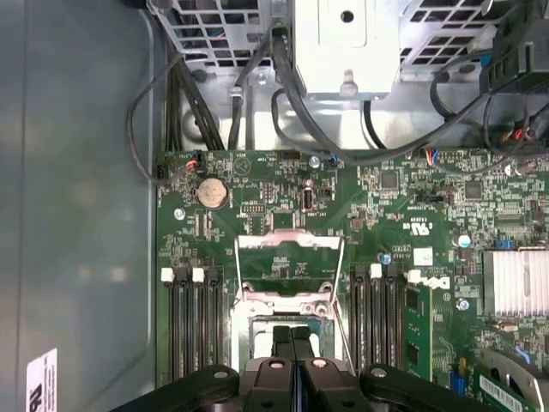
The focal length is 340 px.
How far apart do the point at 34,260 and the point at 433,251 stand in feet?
0.743

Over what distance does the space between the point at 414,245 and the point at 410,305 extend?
4.1 centimetres

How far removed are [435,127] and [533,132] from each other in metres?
0.062

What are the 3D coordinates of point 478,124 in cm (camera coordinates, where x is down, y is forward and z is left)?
(-5.8, 23.1, -14.1)

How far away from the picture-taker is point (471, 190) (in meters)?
0.234

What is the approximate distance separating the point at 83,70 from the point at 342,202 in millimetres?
168

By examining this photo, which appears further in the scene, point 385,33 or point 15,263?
point 385,33

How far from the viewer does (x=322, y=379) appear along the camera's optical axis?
0.327ft

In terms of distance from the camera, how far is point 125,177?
0.650 ft

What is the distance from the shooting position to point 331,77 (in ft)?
0.515

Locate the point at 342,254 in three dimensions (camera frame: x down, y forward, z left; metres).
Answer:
(0.031, 0.233, -0.048)

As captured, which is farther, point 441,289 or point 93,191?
point 441,289

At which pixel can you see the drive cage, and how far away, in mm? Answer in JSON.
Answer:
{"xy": [343, 51], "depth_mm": 157}

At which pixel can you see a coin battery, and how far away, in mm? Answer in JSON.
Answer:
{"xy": [211, 191], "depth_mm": 232}

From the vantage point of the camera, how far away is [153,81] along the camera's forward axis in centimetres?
21.4

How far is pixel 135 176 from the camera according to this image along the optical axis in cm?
21.1

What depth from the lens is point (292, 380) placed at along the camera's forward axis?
3.95 inches

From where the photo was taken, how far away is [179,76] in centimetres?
24.6

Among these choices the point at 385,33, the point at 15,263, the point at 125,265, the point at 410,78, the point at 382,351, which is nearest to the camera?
the point at 15,263
